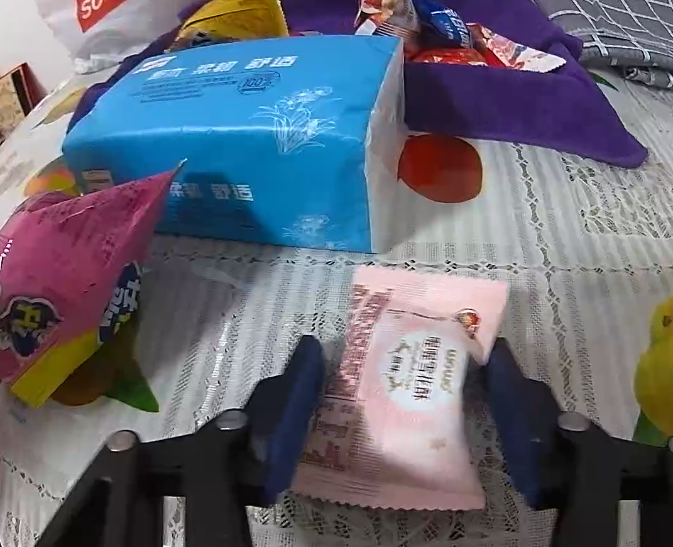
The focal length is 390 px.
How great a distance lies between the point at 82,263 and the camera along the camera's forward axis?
0.111 meters

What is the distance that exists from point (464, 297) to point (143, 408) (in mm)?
119

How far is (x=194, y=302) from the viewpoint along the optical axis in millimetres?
151

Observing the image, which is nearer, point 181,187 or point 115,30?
point 181,187

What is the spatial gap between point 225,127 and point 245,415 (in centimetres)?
9.0

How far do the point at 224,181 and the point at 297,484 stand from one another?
0.105m

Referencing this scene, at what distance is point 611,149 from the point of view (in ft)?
0.523

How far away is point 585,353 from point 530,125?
12.4 centimetres

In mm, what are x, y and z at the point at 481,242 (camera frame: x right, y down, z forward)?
(58, -12, 148)

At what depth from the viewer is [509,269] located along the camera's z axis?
138 mm

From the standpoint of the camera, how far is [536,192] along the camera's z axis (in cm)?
15.9

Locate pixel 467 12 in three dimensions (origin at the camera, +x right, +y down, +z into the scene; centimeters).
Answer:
(11.2, -24.1, 28.3)

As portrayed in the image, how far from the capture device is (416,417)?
98 mm

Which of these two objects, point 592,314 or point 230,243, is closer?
point 592,314

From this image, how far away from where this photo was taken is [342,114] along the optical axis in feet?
0.374

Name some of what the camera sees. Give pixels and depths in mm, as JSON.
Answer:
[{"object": "folded grey checked cloth", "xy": [647, 3], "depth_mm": 231}, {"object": "pale pink snack packet", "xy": [408, 380], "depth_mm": 103}, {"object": "fruit-print tablecloth", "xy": [616, 261], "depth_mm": 132}]

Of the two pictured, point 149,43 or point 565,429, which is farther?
point 149,43

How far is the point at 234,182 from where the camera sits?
0.449 ft
